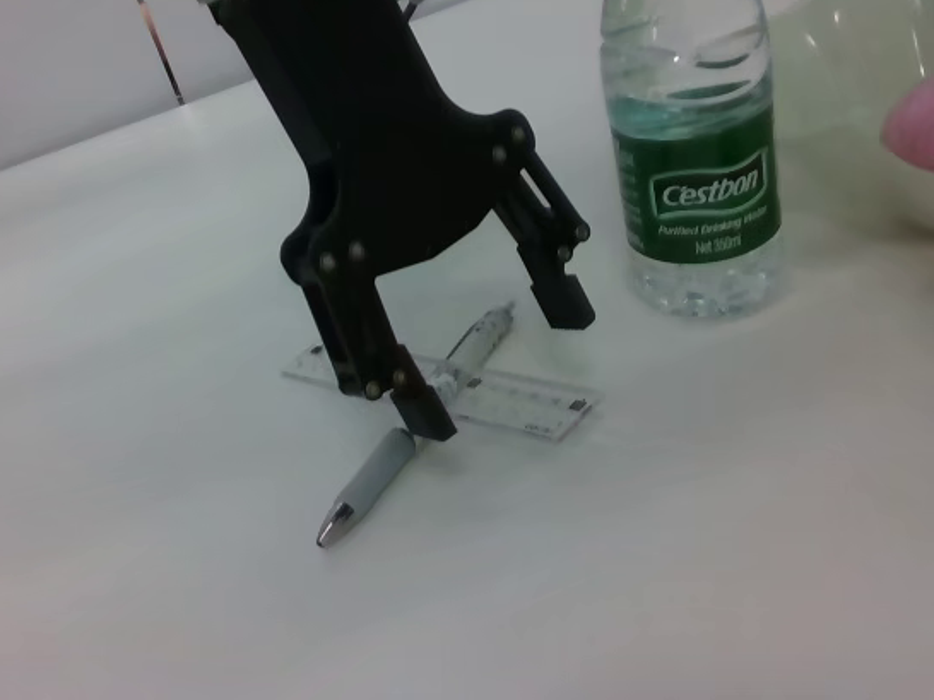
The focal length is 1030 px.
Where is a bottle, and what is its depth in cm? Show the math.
Location: (695, 154)
Edge pixels: (607, 101), (772, 92)
Span in the image = √((772 - 607)² + (101 - 92)²) = 165 px
True span ≈ 5.7 cm
Depth = focal length · true span / span in the image = 1030 · 5.7 / 165 = 35.6 cm
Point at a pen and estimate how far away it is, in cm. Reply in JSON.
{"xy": [404, 452], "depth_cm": 37.8}
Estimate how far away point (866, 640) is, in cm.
27.3
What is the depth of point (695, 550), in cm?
31.3
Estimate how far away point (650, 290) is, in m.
0.42
